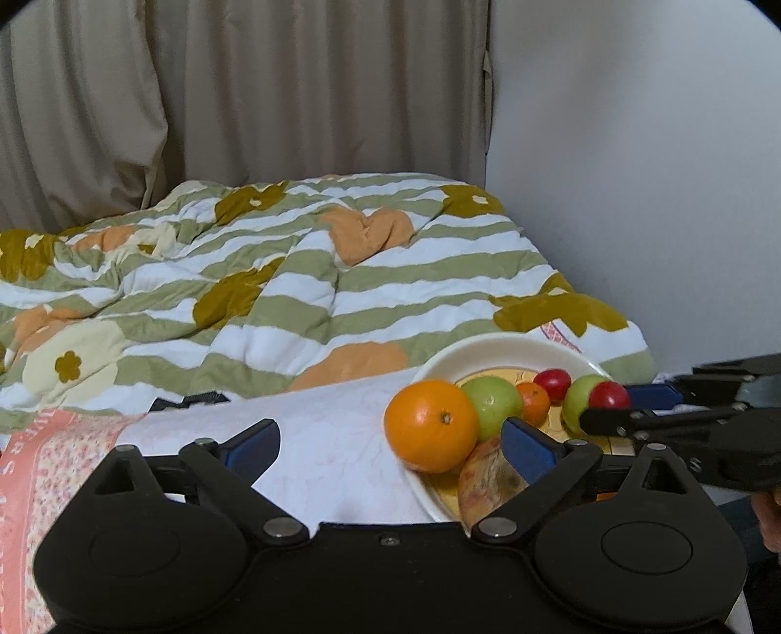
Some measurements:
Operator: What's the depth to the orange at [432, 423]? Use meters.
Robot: 0.203 m
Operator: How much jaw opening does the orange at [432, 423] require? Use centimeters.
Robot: 5.5 cm
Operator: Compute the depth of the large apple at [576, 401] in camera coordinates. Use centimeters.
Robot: 25.5 cm
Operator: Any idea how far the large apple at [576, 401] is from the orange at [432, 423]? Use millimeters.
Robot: 131 mm
